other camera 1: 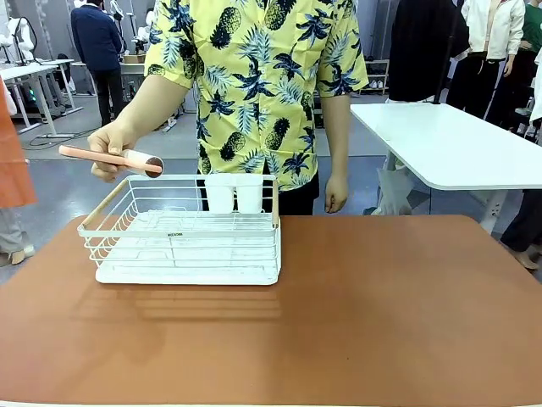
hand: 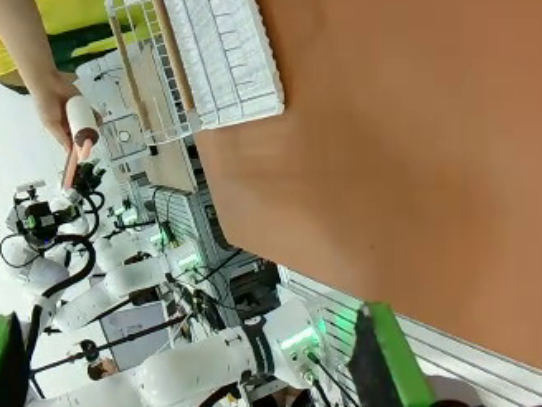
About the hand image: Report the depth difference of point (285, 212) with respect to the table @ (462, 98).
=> 0.498 m
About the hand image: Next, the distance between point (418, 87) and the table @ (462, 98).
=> 0.061 m
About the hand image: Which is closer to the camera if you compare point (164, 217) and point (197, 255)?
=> Point (197, 255)
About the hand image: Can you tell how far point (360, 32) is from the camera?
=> 0.593 m
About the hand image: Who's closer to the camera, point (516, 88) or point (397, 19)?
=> Point (516, 88)
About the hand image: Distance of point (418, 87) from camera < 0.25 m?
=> No
